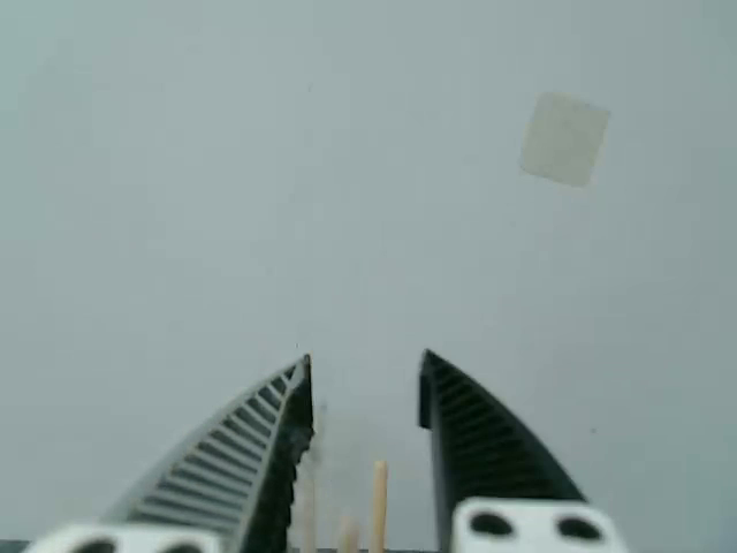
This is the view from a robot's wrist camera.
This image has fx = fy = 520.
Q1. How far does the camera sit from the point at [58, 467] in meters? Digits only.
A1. 0.394

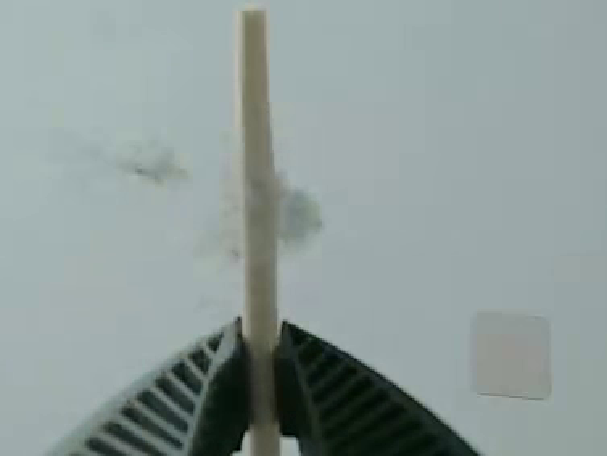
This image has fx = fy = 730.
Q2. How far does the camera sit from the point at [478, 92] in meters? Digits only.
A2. 0.547

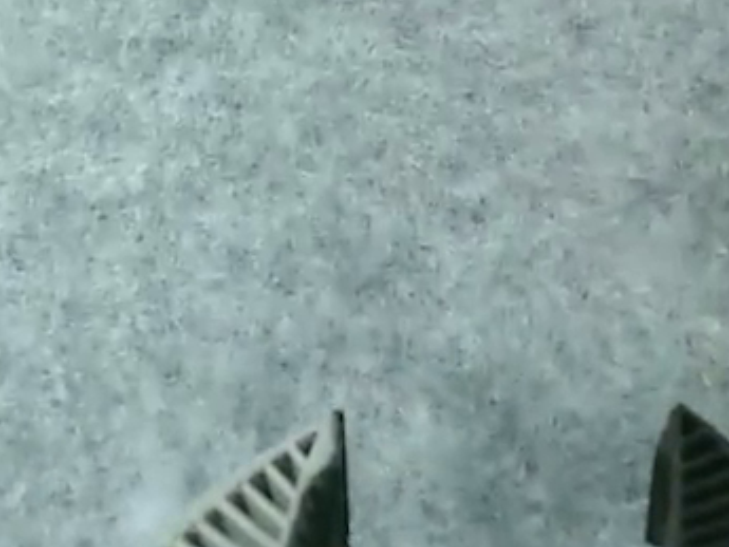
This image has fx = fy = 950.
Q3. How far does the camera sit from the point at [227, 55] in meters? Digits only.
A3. 0.201

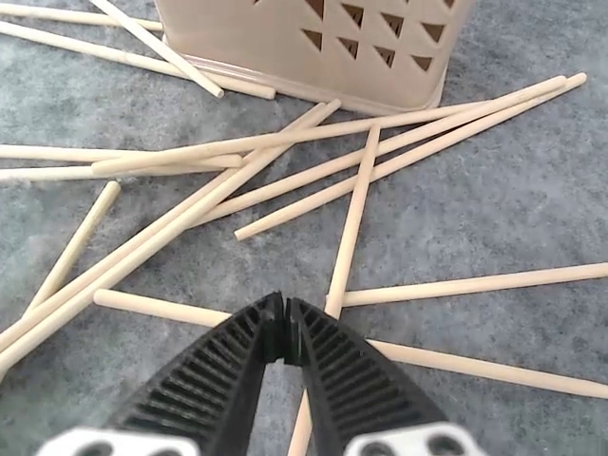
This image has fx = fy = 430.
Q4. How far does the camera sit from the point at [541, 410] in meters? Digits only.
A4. 0.155

